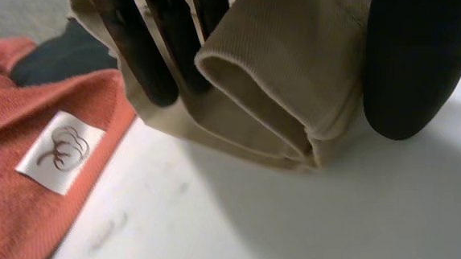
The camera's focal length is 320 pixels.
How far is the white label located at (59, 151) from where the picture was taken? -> Looks like 19.9 centimeters.
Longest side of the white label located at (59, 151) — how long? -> That's around 4.8 centimeters.
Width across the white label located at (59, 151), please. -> Close to 3.3 centimeters.
